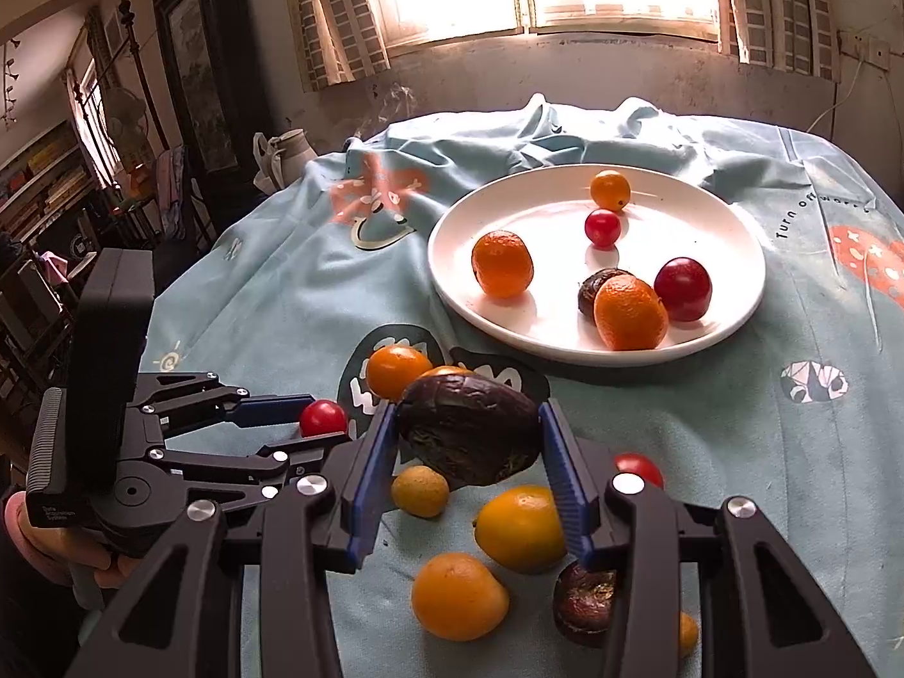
Prompt: Which would a lidar pulse from the camera bounce back from sooner: the dark wrinkled fruit at (468,429) or the white jug?
Response: The dark wrinkled fruit

Prompt: Would light from a torch held at the white jug have to travel right or left across the picture to reach the dark wrinkled fruit at (468,429)?
Response: Right

Prompt: Flicking between left and right images of a stereo camera here, which would appear to jump more: the dark wrinkled fruit at (468,429) or the white jug?
Response: The dark wrinkled fruit

Prompt: To keep a tool well away from the dark wrinkled fruit at (468,429), on which side of the white jug should it wait, right or left in the image?
Response: Left

Prompt: If you ran np.flipud on the photo, which side would the white plate at (721,251) appear on, right or left?
Response: Right

Prompt: Suppose the white plate at (721,251) gets bumped rightward in the photo. Does that move it toward the centre?
Response: No

